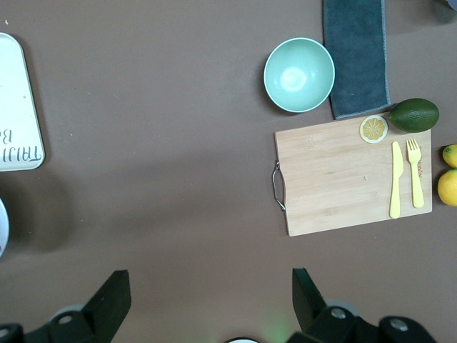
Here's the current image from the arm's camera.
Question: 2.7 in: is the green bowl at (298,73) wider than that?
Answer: yes

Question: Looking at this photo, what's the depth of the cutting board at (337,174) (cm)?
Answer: 59.0 cm

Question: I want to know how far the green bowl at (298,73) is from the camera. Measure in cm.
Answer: 54.8 cm

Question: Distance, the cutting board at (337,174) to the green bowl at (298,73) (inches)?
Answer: 8.9 in

